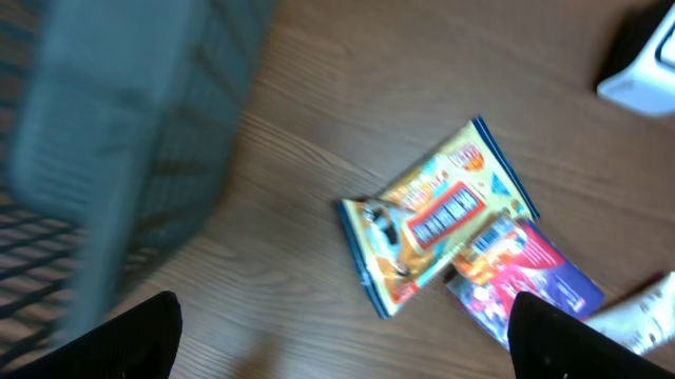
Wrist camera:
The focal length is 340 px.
Depth estimate for point (207, 334), please. 0.423 metres
From this vantage point, how far off is point (321, 17)? 0.415 metres
For the log: distance between point (49, 216) and point (214, 197)? 0.184 metres
Looking at this photo, what's the depth of point (214, 197)? 0.404 metres
